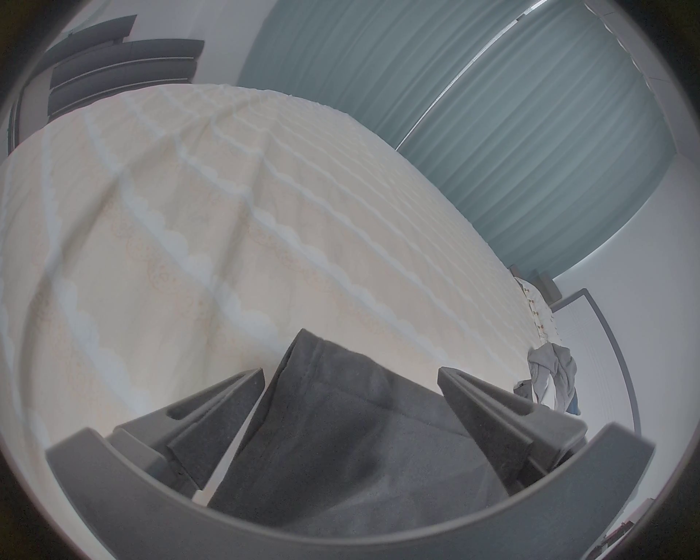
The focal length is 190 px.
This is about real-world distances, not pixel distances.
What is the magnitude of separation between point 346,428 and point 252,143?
320 mm

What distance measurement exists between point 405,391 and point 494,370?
23.3 centimetres

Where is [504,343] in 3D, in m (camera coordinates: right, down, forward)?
(0.338, 0.137, 0.328)

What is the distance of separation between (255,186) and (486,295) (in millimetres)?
513

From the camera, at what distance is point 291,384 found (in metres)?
0.090

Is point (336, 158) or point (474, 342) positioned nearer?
point (474, 342)

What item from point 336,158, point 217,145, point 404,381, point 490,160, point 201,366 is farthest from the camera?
point 490,160

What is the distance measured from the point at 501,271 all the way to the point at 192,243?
111.8 centimetres

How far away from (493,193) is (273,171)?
4.830 feet

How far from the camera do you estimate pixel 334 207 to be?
0.221m

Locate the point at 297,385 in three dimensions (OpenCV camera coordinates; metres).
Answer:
(-0.028, 0.056, 0.091)

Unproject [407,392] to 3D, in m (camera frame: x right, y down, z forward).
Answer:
(0.045, 0.087, 0.129)

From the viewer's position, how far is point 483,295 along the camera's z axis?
385mm

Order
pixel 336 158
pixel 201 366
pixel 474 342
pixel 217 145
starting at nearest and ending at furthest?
pixel 201 366
pixel 217 145
pixel 474 342
pixel 336 158

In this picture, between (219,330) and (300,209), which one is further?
(300,209)

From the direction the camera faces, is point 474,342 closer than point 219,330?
No

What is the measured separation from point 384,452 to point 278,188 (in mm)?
248

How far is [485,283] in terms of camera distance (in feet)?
1.498

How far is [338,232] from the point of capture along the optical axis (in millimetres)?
198

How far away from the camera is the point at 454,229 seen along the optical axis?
552 mm

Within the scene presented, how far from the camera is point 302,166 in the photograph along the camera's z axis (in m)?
0.237

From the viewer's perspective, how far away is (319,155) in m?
0.291

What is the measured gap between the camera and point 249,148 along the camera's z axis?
0.194 m
